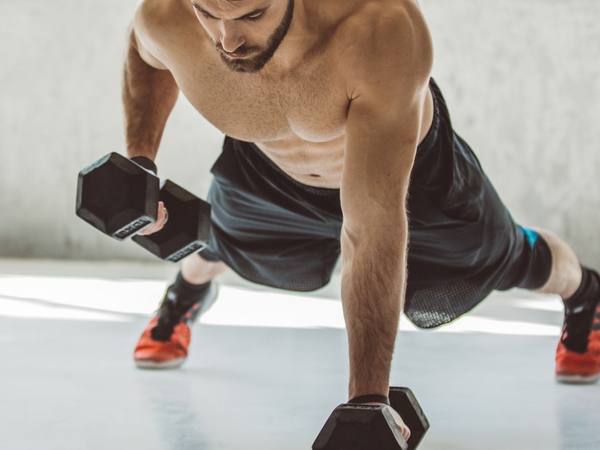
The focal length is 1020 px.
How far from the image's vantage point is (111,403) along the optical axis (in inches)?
72.9

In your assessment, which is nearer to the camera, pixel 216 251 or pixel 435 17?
pixel 216 251

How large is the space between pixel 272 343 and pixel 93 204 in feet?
3.52

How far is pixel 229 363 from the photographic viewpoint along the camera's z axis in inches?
88.8

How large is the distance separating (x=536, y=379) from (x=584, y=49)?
2.15 meters

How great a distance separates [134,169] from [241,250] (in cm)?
48

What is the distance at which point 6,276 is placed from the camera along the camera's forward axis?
3601 millimetres

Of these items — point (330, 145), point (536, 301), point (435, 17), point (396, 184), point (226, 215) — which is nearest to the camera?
point (396, 184)

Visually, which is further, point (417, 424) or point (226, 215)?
point (226, 215)

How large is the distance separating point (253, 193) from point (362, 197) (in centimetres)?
53

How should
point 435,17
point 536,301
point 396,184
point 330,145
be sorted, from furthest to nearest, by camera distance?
point 435,17, point 536,301, point 330,145, point 396,184

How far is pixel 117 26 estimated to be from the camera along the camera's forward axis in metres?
4.10

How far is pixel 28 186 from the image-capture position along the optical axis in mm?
4158

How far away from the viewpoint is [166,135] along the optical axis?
4.10 metres

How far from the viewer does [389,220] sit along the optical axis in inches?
54.9

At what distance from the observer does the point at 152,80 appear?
69.4 inches

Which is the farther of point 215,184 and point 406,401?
point 215,184

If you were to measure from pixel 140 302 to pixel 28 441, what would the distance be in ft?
5.04

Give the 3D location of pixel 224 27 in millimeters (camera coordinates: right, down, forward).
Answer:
(-102, -265, 1356)

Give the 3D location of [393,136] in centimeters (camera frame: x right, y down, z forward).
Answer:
(13, -12, 140)

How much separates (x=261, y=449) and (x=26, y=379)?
0.66 m

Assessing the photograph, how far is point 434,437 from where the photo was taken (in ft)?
5.54

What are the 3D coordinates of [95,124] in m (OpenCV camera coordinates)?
(-0.84, -0.41, 4.12)
